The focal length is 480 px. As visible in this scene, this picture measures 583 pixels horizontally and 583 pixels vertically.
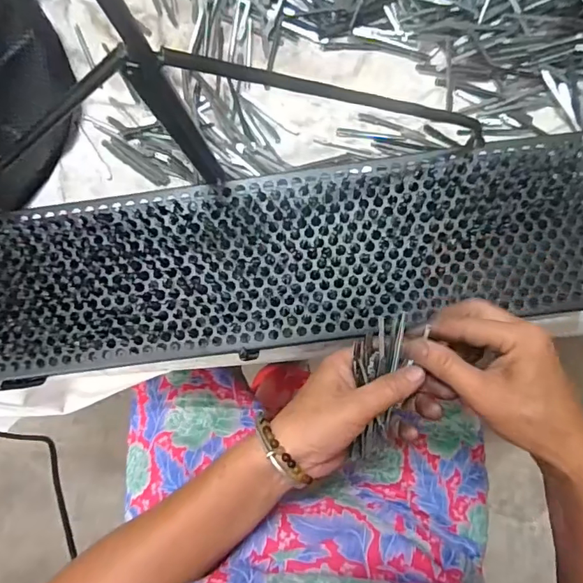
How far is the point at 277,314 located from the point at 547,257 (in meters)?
0.223

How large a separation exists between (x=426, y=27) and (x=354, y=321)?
0.297m

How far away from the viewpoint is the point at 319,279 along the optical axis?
389mm

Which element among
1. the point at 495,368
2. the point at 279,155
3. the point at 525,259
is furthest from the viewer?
the point at 279,155

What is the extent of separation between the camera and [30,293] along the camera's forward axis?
1.323 ft

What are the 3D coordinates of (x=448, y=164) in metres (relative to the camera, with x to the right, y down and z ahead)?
(0.127, -0.101, 0.392)

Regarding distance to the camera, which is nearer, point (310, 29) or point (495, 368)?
point (495, 368)

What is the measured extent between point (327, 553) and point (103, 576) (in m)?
0.154

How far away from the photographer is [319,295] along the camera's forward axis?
0.387m

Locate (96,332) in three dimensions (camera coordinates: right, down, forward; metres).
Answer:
(-0.160, 0.035, 0.398)

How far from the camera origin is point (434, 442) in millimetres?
486

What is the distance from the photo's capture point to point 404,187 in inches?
15.44

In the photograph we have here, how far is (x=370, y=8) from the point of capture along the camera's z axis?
480 mm

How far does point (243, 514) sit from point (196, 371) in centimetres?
23.5

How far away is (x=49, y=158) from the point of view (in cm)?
48.2

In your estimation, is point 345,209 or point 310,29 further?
point 310,29

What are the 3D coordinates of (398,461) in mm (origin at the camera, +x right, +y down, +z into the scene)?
(111, 175, 475)

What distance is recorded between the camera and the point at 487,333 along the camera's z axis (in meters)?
0.315

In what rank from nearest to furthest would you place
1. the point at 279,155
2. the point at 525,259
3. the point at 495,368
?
1. the point at 495,368
2. the point at 525,259
3. the point at 279,155

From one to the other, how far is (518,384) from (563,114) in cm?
29.7

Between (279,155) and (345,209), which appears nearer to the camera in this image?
(345,209)

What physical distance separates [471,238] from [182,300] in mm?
240

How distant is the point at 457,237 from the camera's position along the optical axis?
38.5 centimetres
